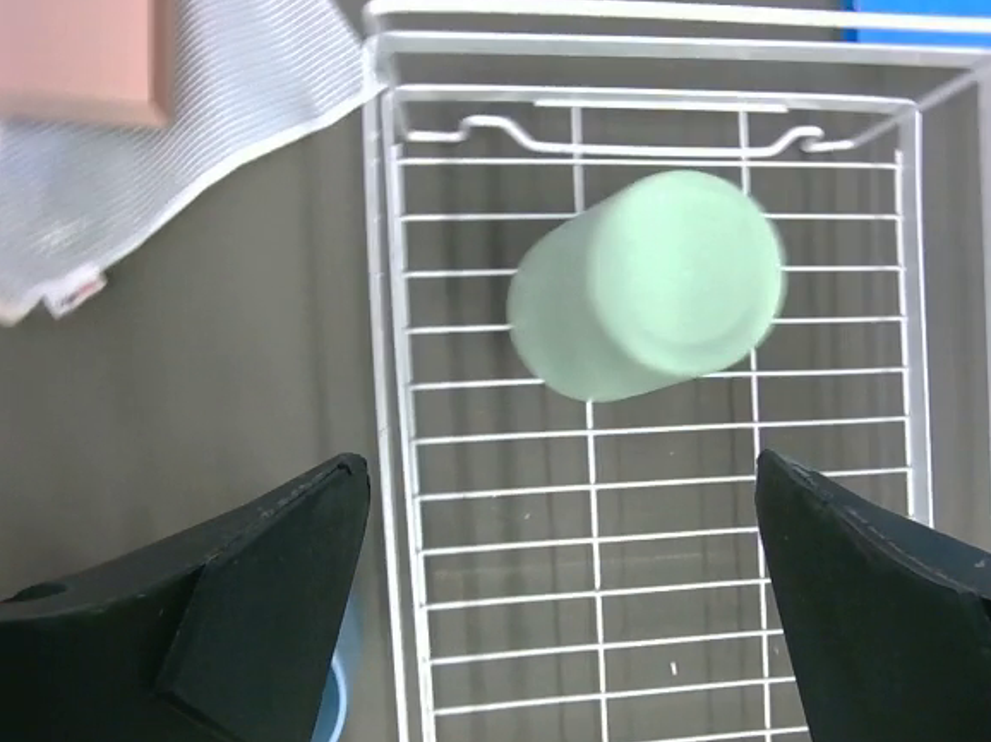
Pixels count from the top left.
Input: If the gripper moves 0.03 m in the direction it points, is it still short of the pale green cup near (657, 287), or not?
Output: Yes
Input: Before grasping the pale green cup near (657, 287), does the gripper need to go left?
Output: No
